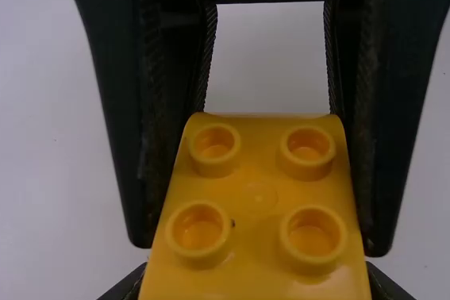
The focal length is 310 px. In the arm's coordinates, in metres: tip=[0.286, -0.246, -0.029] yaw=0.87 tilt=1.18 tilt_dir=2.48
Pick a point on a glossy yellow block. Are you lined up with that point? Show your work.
Glossy yellow block: pixel (254, 280)
Where the gripper would land, going straight down: (250, 281)
Error right in the image ≈ 0.004 m
Error up in the image ≈ -0.016 m
Image right, in the arm's axes = (cos(yaw), sin(yaw)) = (cos(0.87), sin(0.87)) = (0.645, 0.764)
Image up, in the arm's axes = (-sin(yaw), cos(yaw)) = (-0.764, 0.645)
Move = error right × image right + error up × image up = 0.004 × (0.645, 0.764) + (-0.016) × (-0.764, 0.645) = (0.015, -0.007) m
Target = tip + move = (0.286, -0.246) + (0.015, -0.007) = (0.301, -0.253) m
Length of the move = √(0.015² + (-0.007)²) = 0.017 m
Lined up (within 0.02 m)? 0.017 < 0.02, so yes
